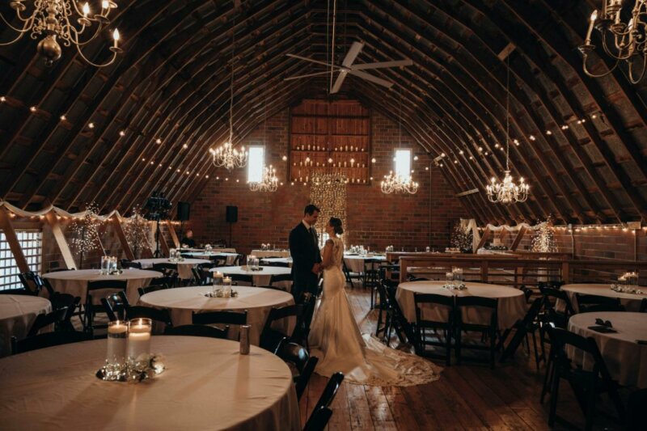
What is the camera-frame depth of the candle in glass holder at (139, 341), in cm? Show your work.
Edge pixels: (137, 318), (135, 364)
Real size across the view ≈ 21.0 cm
Apparent size = √((137 - 135)² + (364 - 318)²) = 46 px
Focal length ≈ 480 px
Distance = focal length × real size / apparent size = 480 × 21.0 / 46 = 219.1 cm
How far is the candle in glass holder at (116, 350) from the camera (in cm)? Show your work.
Edge pixels: (117, 320), (115, 380)
Real size across the view ≈ 27.2 cm
Apparent size = √((117 - 115)² + (380 - 320)²) = 60 px
Distance = focal length × real size / apparent size = 480 × 27.2 / 60 = 217.6 cm
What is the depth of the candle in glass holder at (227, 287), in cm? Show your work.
Edge pixels: (227, 276), (227, 297)
Real size across the view ≈ 20.7 cm
Apparent size = 297 - 276 = 21 px
Distance = focal length × real size / apparent size = 480 × 20.7 / 21 = 473.1 cm
